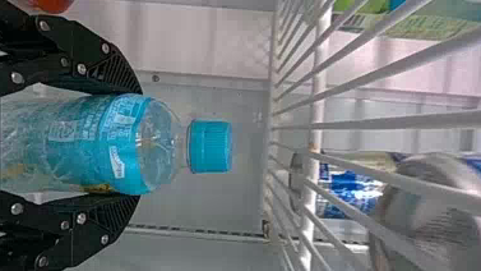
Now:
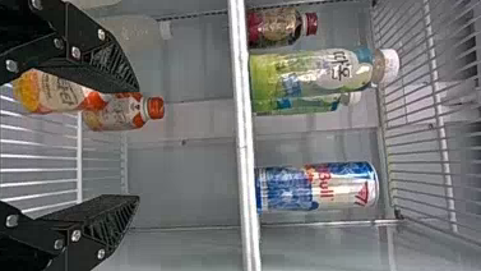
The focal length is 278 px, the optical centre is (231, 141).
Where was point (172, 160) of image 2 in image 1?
hidden
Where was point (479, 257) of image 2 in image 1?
out of view
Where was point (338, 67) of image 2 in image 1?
out of view
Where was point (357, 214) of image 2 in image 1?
hidden
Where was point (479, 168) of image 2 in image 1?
out of view
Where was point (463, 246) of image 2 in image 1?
out of view
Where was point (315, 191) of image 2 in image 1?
out of view
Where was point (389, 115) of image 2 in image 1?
out of view
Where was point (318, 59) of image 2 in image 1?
out of view
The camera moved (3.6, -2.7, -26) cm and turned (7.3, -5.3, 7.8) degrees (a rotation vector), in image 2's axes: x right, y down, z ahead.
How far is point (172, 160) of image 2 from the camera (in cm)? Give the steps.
Match in image 1: hidden, so can't triangulate
Depth by eye ≈ 62.3 cm
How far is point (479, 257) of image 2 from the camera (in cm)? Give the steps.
Match in image 1: out of view, so can't triangulate
Depth by eye ≈ 32.2 cm
